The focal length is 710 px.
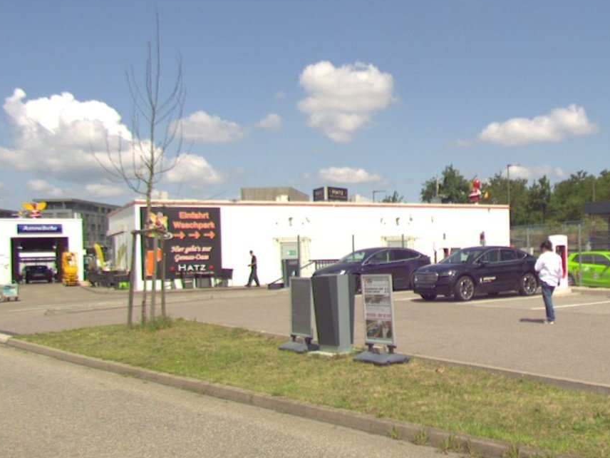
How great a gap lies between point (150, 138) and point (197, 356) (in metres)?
5.00

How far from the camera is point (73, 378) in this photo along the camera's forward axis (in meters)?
11.0

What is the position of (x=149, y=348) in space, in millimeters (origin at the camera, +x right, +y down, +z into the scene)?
(-2675, 2059, 13096)

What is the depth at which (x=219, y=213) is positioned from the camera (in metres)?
38.7

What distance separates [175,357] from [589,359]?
6.40 meters

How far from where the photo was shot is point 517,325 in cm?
1453

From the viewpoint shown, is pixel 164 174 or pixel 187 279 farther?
pixel 187 279

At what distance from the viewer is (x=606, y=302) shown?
1901 cm

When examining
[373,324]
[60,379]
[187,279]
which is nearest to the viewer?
[373,324]

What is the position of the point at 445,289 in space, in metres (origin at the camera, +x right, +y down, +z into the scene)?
(4.04, 1.68, 20.14)

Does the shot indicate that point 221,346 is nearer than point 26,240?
Yes

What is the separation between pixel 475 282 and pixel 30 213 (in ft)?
167

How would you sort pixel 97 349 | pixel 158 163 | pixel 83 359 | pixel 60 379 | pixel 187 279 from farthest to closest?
pixel 187 279, pixel 158 163, pixel 97 349, pixel 83 359, pixel 60 379

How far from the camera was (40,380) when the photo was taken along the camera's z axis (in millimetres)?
10927

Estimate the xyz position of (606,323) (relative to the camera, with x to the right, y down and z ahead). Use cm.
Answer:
(619, 190, 1384)

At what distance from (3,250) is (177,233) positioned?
2063cm

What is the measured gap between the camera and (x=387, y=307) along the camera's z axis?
923 cm

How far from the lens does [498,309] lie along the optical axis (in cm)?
1813

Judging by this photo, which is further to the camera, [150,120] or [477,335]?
[150,120]

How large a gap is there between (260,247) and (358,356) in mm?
29484

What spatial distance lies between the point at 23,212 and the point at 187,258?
3014cm

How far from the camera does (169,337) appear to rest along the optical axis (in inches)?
570

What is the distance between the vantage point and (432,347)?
11660 mm
